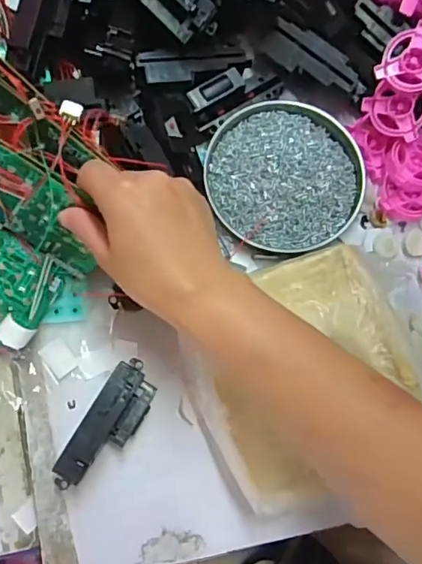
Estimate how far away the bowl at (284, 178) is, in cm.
44.6
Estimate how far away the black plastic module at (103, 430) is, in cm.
40.2
